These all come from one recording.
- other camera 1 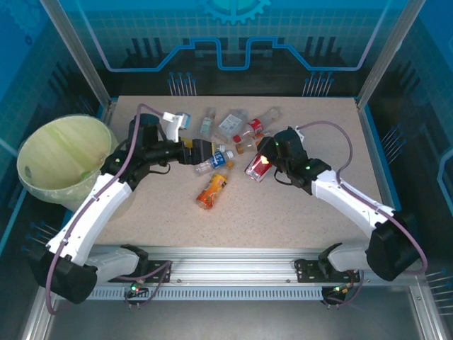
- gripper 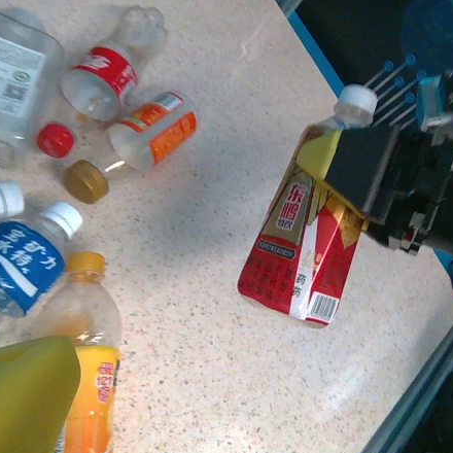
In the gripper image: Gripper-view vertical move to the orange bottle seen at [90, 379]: Down
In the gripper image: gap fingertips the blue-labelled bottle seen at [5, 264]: 258mm
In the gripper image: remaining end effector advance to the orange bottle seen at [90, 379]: 123mm
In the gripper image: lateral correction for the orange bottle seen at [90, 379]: 128mm to the left
